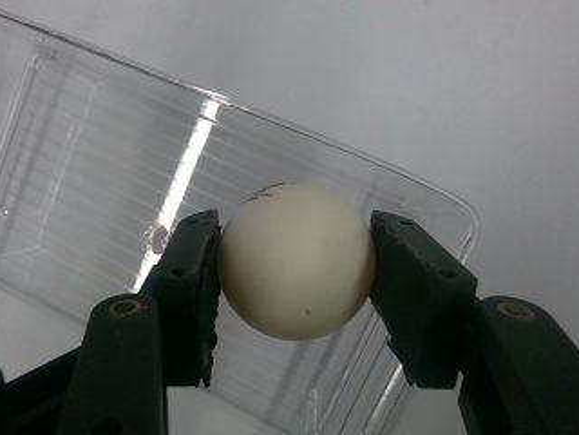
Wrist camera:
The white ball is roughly 3.4 cm across.
